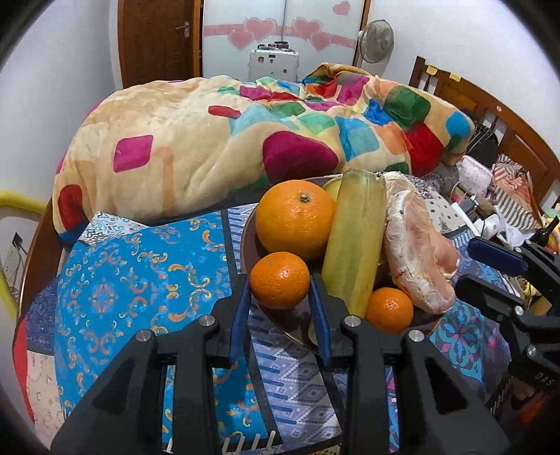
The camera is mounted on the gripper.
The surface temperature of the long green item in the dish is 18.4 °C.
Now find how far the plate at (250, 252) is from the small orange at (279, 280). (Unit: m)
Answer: Roughly 0.067 meters
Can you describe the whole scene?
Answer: A bedroom is seen from just behind a dark gripper, with a dish of fruit-like items resting on a bed covered in blue patterned fabric. A colorful bunched-up blanket lies across the bed behind the dish. Further back there is a brown door, a wall area with pink hearts and a small fan.
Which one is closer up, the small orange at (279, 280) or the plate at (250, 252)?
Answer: The small orange
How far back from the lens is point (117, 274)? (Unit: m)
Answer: Roughly 0.153 meters
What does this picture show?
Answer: A black gripper holds a small orange fruit over a dark dish of other produce on a bed with a blue patterned cover.
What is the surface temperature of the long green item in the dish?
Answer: The surface temperature of the long green item is 18.4 °C.
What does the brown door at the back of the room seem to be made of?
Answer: Wood
